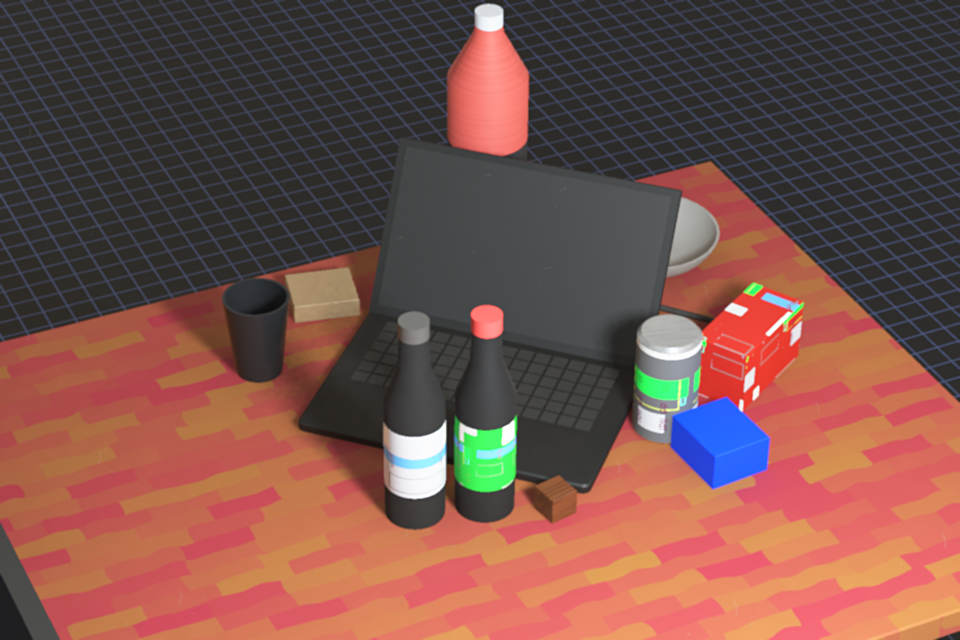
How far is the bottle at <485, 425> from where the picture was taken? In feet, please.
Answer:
8.2 feet.
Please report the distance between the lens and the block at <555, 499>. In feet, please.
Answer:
8.4 feet.
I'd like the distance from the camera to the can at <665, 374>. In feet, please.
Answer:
8.6 feet.
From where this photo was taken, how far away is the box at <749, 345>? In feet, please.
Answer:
8.9 feet.
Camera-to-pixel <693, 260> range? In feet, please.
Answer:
9.5 feet.
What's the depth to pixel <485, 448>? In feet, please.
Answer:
8.3 feet.
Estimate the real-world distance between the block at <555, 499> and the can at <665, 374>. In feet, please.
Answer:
0.6 feet.
